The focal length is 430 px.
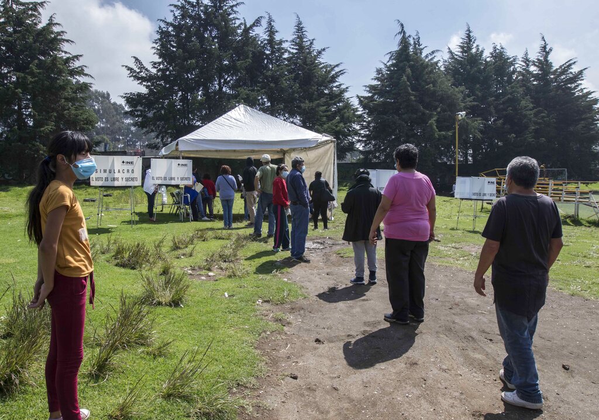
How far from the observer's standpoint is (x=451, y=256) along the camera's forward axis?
893cm

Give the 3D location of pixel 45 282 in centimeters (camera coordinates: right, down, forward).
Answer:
(-137, 39, 230)

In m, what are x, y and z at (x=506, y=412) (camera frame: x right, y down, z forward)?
(1.49, 1.46, 3.06)

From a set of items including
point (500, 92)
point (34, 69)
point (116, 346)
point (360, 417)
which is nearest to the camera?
point (360, 417)

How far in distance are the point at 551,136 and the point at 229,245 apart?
4490 cm

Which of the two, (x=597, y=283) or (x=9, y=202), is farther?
(x=9, y=202)

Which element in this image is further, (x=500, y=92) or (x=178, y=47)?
(x=500, y=92)

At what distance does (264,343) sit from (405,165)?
2.39 meters

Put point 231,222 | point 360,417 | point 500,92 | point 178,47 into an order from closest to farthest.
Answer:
1. point 360,417
2. point 231,222
3. point 178,47
4. point 500,92

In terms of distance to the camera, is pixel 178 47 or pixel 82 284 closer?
pixel 82 284

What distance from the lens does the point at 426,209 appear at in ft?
15.5

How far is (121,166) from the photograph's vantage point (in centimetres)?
1105

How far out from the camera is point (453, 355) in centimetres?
402

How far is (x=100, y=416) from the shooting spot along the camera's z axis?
280 cm

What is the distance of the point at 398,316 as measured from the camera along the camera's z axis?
473cm

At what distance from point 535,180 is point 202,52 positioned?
37.5 m

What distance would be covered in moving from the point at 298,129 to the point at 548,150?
3885cm

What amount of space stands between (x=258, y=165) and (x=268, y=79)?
42.0 feet

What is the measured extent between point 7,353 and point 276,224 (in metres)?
5.81

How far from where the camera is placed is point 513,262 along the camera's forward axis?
3.08 meters

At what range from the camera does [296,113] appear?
130 feet

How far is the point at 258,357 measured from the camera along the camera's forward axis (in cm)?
392

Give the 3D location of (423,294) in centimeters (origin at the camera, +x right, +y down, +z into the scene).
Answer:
(139, 95, 478)
